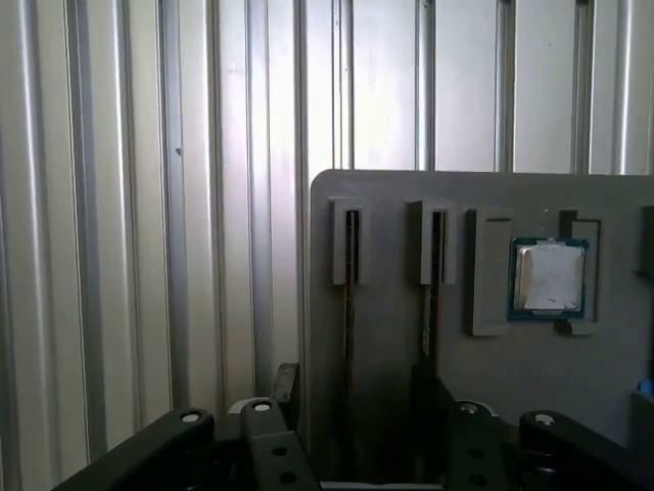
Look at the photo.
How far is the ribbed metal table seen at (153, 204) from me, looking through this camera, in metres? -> 0.186 metres.
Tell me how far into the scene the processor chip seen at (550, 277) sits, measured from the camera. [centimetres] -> 18.0 centimetres.
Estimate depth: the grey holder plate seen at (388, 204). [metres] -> 0.184 metres.
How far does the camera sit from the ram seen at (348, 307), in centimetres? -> 16.7 centimetres.
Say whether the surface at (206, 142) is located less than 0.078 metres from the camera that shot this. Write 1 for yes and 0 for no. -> 0
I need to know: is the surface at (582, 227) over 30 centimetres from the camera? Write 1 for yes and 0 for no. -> 0
